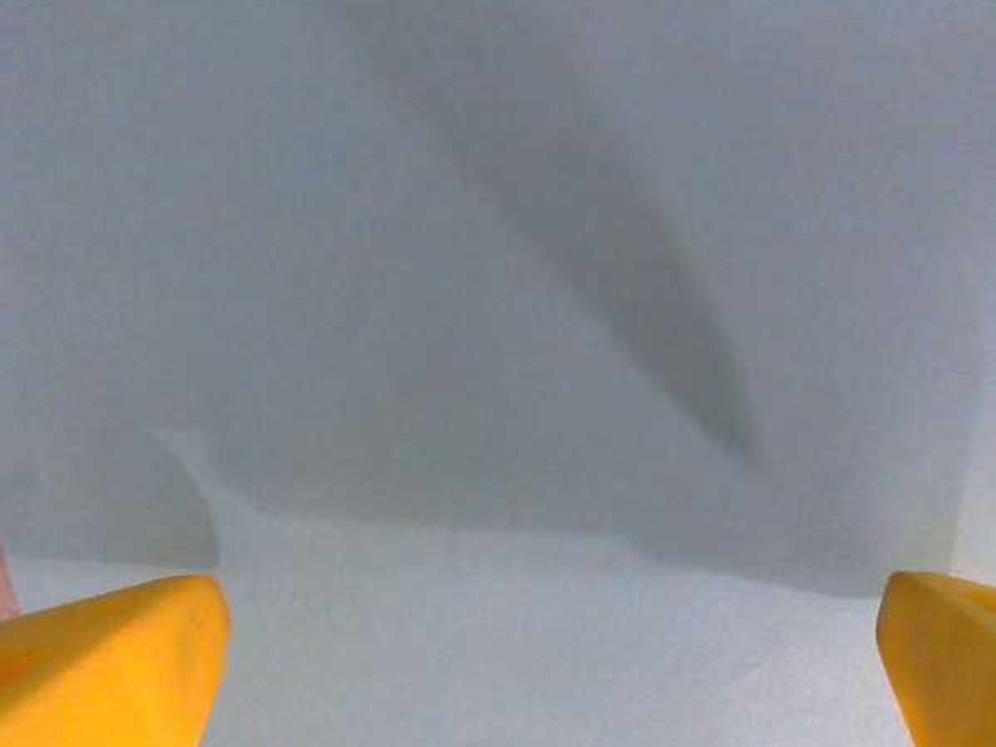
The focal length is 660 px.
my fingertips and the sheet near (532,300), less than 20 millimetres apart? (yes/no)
No.
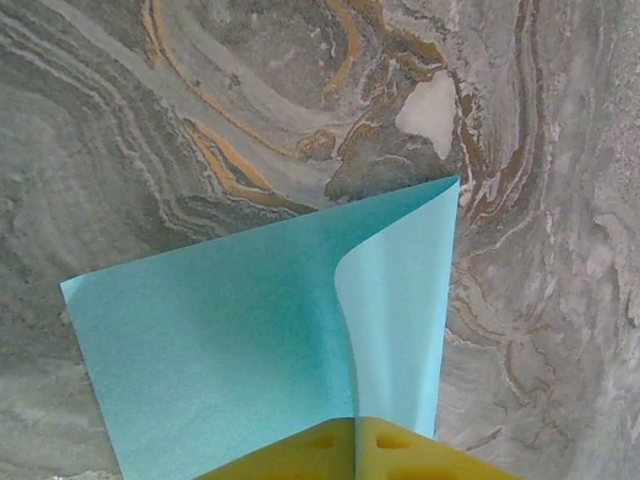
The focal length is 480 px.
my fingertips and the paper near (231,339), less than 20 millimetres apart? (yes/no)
No.
